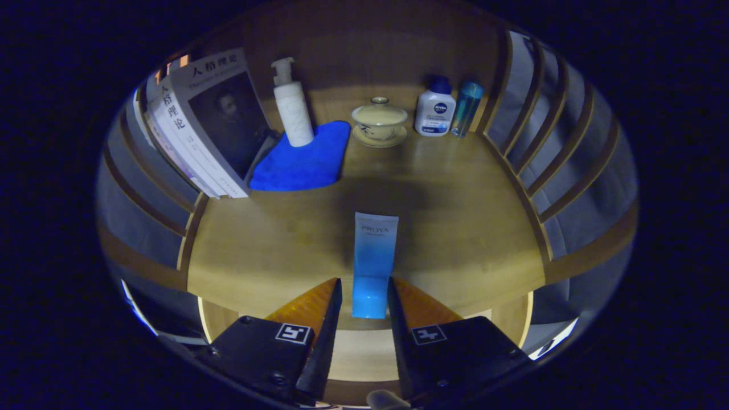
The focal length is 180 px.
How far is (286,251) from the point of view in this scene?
185 millimetres

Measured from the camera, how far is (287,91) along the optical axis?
0.182 m

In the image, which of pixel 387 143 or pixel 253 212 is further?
pixel 387 143

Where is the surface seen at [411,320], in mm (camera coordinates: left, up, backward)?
(-22, -69, -77)

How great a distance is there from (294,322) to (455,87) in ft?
1.265

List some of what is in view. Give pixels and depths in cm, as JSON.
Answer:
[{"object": "saucer", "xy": [380, 143], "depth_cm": 26.4}, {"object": "wooden countertop", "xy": [455, 228], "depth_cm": 20.0}, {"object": "teal bottle", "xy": [467, 107], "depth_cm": 24.0}, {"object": "white pump bottle", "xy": [293, 107], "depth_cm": 21.0}, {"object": "blue cloth", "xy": [307, 156], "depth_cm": 24.9}]

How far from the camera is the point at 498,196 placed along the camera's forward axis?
0.741 feet

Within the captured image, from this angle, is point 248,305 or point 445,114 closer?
point 248,305

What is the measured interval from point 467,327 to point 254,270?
213 millimetres

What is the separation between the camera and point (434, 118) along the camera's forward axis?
0.257 meters

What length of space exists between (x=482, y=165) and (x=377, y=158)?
0.179 metres

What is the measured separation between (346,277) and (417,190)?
0.148 m

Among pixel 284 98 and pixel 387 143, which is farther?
pixel 387 143

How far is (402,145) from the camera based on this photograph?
28.3 cm

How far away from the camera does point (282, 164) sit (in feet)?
0.786

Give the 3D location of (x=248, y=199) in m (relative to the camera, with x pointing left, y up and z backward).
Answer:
(0.179, 0.014, -0.226)

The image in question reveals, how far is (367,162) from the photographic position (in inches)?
10.25

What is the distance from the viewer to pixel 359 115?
0.766 ft
